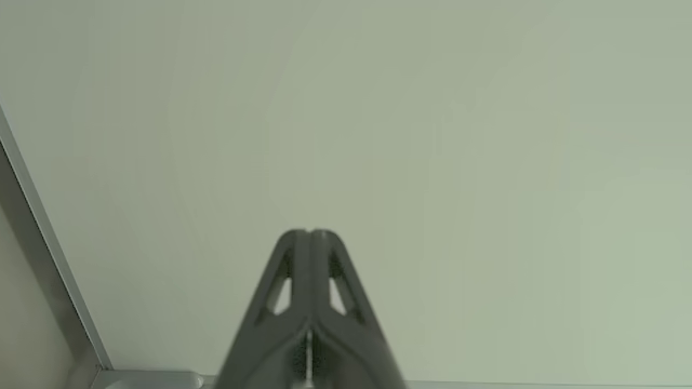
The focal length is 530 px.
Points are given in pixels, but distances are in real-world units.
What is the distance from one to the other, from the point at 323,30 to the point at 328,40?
11 mm

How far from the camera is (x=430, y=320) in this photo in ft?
2.498

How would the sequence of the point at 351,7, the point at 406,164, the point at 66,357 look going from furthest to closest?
1. the point at 66,357
2. the point at 406,164
3. the point at 351,7

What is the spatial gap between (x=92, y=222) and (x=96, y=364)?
39.0 centimetres

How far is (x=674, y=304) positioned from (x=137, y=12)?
744mm

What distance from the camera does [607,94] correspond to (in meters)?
0.565

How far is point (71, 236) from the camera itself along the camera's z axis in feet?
2.283

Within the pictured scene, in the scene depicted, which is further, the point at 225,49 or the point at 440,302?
the point at 440,302

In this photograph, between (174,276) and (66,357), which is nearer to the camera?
(174,276)

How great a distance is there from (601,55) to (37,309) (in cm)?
81.8

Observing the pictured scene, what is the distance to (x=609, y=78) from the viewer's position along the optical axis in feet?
1.825

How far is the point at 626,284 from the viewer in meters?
0.698

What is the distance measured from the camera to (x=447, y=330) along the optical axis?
770mm

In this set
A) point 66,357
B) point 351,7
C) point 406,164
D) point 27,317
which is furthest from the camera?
point 66,357

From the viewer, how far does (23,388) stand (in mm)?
713

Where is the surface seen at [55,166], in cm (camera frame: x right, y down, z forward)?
(-36.9, -3.6, 63.8)

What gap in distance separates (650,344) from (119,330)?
0.780 metres

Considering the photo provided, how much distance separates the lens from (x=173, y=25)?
0.547 meters

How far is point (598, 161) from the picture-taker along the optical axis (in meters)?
0.608

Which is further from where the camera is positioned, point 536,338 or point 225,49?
point 536,338

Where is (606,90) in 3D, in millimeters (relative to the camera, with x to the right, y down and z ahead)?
(263, -106, 563)

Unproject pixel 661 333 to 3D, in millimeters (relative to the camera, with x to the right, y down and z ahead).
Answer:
(428, 190, 742)

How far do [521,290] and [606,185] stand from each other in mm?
179
